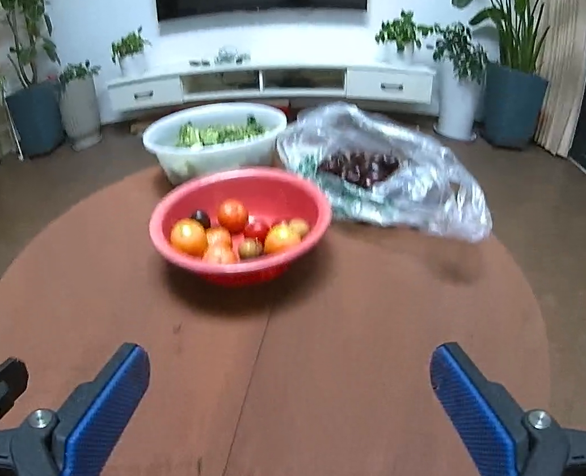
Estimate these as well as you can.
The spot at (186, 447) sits 8.6 inches from the camera.
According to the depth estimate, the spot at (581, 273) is 40.7 inches from the camera.
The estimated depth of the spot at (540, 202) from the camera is 57.4 inches.
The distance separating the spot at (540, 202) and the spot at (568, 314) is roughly 31.7 inches.
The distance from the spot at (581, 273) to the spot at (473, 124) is 59.7 inches.
